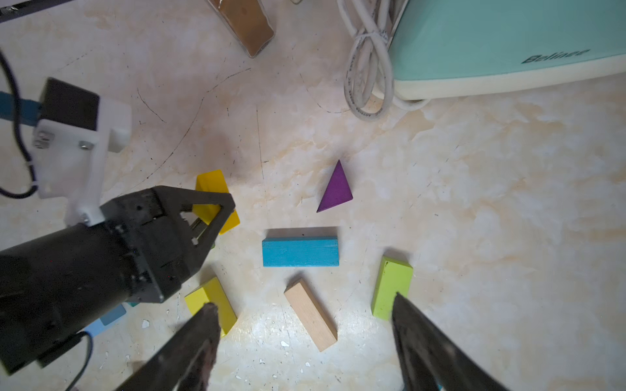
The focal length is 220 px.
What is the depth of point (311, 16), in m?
0.265
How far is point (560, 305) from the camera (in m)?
0.228
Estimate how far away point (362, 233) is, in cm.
25.8
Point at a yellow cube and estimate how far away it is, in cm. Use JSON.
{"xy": [209, 294], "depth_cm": 26.3}
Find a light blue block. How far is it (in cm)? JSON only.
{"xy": [285, 251], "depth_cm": 25.7}
